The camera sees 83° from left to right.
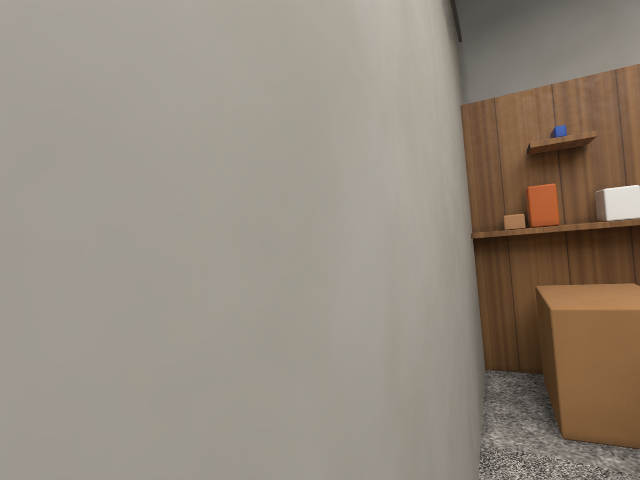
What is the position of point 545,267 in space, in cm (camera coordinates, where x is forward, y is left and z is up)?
(200.2, -125.7, -15.3)

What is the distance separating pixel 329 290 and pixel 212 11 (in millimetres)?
202

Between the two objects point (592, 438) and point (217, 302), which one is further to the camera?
point (592, 438)

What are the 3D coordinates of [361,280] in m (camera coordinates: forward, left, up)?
(0.362, -0.042, -0.041)

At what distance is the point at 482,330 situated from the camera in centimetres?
215.6

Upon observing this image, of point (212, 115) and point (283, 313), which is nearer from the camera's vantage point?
point (212, 115)

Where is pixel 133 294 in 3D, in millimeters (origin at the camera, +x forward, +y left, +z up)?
(136, 71, -21)

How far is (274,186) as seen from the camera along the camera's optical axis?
231mm

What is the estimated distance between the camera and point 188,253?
0.532 ft

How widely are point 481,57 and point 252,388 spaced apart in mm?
2842

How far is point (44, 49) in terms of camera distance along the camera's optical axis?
0.379ft

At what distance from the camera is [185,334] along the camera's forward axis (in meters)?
0.157

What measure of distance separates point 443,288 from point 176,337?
0.812 metres

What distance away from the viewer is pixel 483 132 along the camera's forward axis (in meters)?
2.111

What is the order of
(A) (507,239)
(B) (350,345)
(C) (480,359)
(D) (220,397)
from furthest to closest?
(A) (507,239) > (C) (480,359) > (B) (350,345) > (D) (220,397)

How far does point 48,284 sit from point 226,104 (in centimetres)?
12.6

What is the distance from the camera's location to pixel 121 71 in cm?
14.0

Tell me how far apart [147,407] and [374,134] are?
0.391 m

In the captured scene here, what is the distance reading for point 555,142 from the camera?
5.877ft

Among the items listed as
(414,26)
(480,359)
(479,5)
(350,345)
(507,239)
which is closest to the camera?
(350,345)

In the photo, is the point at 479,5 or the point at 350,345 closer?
the point at 350,345

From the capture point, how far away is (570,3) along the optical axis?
2214 mm

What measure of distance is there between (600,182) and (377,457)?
7.011 ft
